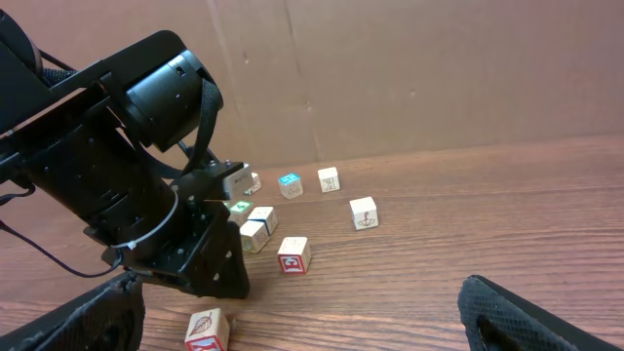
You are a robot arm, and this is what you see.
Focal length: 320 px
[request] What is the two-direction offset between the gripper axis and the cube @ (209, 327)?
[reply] 3.6 in left and 6.9 in down
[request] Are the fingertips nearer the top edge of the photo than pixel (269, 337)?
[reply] yes
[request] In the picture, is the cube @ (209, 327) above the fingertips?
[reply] no
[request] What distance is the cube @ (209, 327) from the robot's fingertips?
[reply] 9.4 in
